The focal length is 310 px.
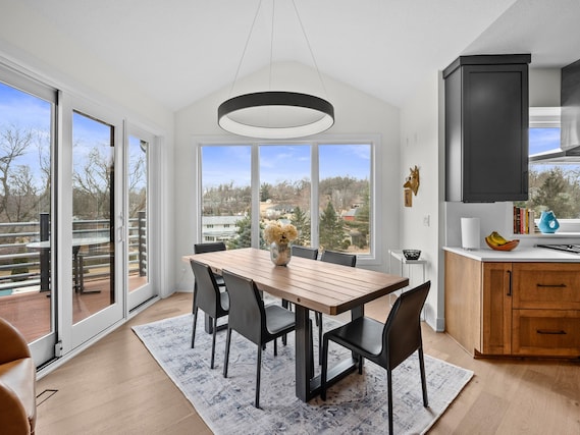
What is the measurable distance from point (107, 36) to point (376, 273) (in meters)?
2.91

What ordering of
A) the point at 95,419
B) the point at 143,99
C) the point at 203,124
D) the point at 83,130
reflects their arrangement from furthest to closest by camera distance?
the point at 203,124 > the point at 143,99 > the point at 83,130 > the point at 95,419

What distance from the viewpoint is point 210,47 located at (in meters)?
3.21

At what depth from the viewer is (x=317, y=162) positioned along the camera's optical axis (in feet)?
14.0

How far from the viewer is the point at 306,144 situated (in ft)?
13.9

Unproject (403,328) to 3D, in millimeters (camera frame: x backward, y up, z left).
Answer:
(-1687, -610, -620)

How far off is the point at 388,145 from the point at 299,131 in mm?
1789

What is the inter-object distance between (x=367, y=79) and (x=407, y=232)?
1.94 m

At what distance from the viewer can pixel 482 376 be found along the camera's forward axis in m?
2.22

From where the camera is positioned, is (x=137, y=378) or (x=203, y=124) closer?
(x=137, y=378)

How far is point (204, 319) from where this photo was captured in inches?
121

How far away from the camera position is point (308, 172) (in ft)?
14.1

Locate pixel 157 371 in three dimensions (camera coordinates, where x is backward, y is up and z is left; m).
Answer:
(-2.27, -1.15, 0.99)

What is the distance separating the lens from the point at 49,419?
5.70ft

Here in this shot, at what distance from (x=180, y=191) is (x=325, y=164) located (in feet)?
6.68

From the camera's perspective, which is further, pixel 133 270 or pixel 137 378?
pixel 133 270

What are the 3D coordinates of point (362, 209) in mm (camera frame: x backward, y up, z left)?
(-4234, 113, -997)

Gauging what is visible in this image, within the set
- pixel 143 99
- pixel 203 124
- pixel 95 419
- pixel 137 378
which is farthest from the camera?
pixel 203 124

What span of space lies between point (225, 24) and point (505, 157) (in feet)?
9.27

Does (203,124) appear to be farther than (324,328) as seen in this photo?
Yes

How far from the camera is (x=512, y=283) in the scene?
2390 mm

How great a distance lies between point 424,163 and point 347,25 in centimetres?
156

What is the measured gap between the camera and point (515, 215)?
302cm
